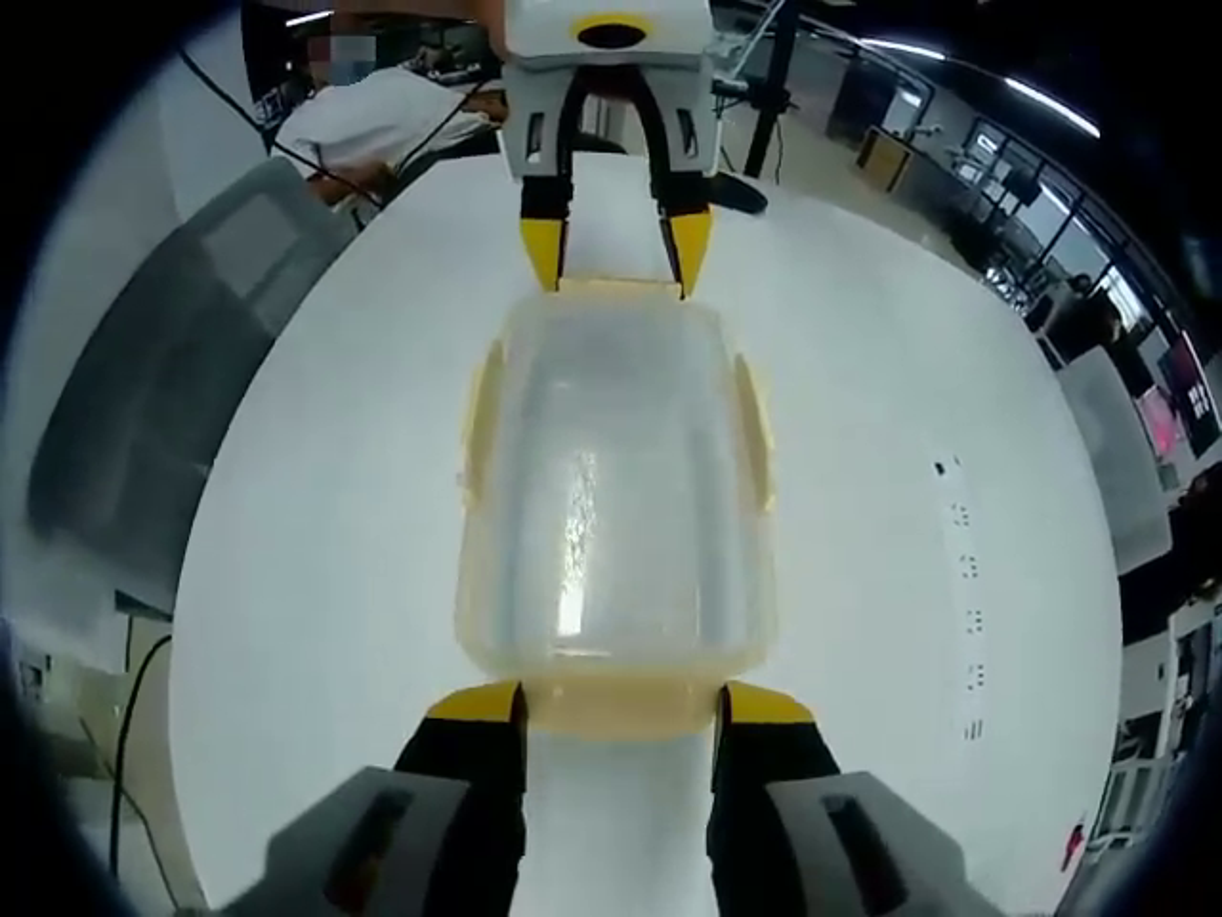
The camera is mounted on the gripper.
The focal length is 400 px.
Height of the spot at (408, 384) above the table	0.000m
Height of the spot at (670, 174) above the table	0.132m
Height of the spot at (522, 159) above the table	0.136m
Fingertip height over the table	0.063m
